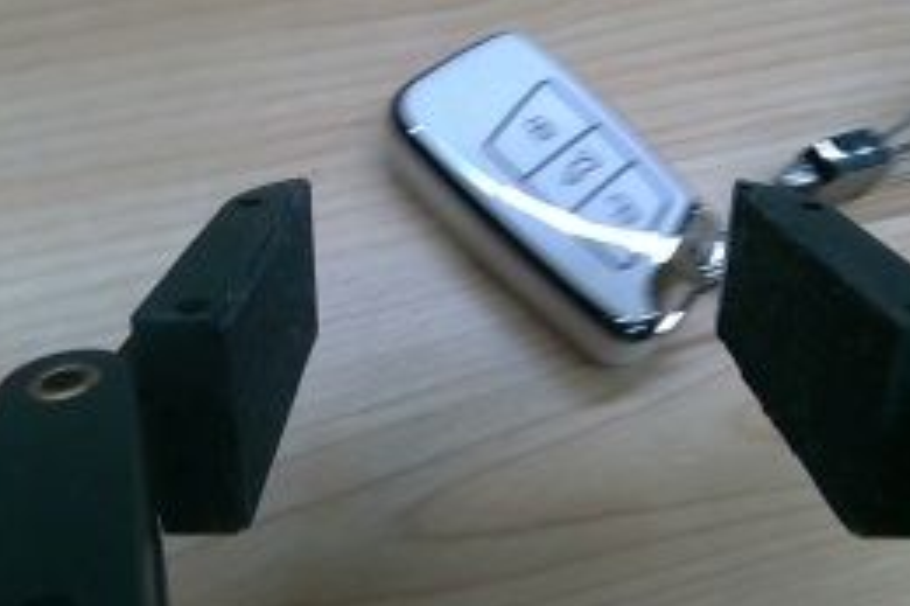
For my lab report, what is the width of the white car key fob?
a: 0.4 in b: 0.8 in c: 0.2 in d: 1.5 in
d
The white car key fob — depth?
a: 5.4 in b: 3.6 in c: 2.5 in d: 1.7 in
a
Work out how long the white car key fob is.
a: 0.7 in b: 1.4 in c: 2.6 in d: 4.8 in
c
